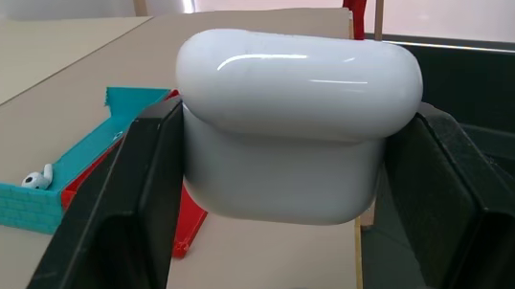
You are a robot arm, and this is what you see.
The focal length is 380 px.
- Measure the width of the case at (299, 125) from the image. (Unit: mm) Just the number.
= 45
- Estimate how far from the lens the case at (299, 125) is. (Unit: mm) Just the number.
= 76
